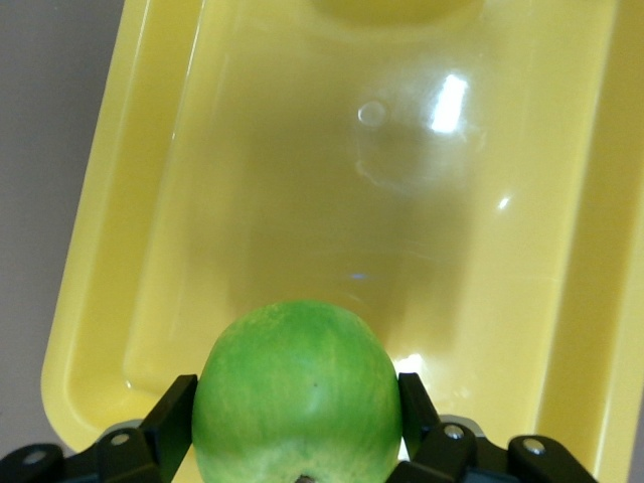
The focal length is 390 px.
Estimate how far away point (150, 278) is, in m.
0.212
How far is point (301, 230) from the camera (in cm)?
20.4
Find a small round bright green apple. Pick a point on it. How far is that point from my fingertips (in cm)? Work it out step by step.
Where the fingertips would meet: pixel (298, 384), depth ≈ 16.4 cm
Small round bright green apple: pixel (298, 394), depth ≈ 12.0 cm
Forward = object depth - fingertip depth = 12.0 - 16.4 = -4.4 cm
Right of the fingertips ≈ 0.3 cm
Down from the fingertips ≈ -1.3 cm
Total distance = √(forward² + right² + down²) = √((-4.4)² + 0.3² + (-1.3)²) = 4.6 cm
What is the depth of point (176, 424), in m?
0.127
